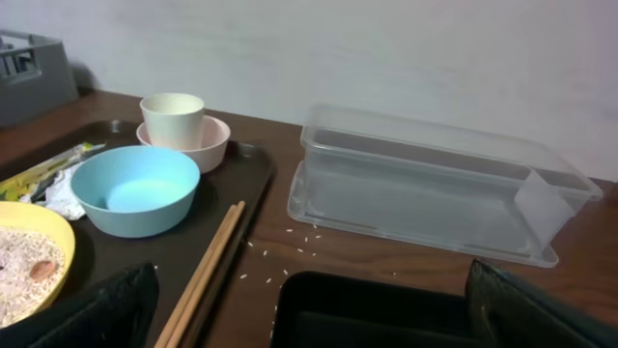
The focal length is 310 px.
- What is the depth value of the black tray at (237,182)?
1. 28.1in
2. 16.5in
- 2. 16.5in
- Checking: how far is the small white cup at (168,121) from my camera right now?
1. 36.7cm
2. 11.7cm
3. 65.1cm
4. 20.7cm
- 1. 36.7cm
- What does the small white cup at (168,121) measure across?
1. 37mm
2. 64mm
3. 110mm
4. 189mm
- 2. 64mm
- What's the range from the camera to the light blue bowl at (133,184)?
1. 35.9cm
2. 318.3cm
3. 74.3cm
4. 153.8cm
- 1. 35.9cm
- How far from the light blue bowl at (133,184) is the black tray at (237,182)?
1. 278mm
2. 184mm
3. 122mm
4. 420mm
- 3. 122mm
